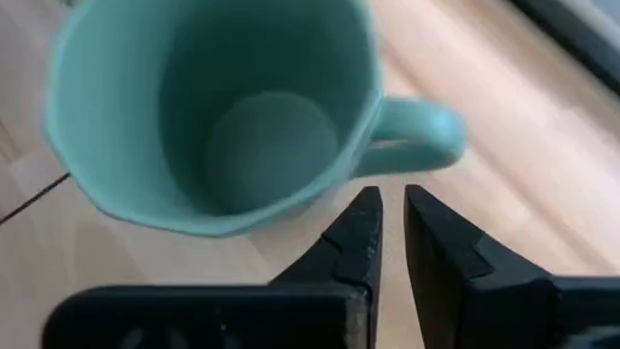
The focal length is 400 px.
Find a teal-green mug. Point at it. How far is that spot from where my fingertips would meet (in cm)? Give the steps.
Where the fingertips would meet: at (394, 202), depth ≈ 10.9 cm
Teal-green mug: at (223, 85), depth ≈ 16.3 cm
Ahead = object depth − fingertip depth = 16.3 − 10.9 = 5.4 cm
Right of the fingertips ≈ -6.5 cm
Down from the fingertips ≈ -3.9 cm
Total distance = √(ahead² + right² + down²) = √(5.4² + (-6.5)² + (-3.9)²) = 9.3 cm
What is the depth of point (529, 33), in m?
0.276
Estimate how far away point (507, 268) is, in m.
0.063
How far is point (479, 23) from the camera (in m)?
0.277
